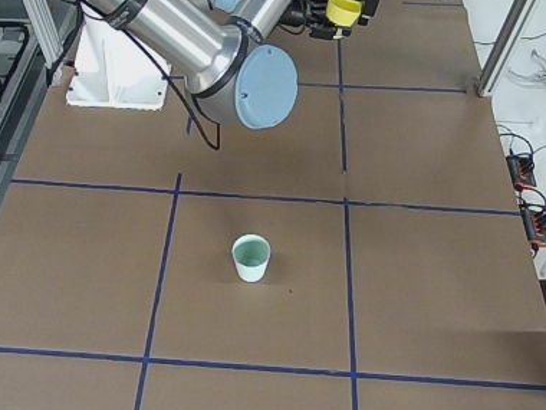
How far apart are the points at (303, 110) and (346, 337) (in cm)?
63.1
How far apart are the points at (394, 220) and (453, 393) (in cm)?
39.1
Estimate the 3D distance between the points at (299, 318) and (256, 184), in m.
0.35
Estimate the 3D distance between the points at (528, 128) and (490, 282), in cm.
62.4
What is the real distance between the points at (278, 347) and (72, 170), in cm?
66.2
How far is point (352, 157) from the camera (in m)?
1.32
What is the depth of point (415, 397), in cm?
98.1
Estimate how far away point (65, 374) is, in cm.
100.7
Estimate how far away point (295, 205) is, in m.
1.23
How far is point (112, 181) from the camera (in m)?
1.27
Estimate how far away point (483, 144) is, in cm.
134.6
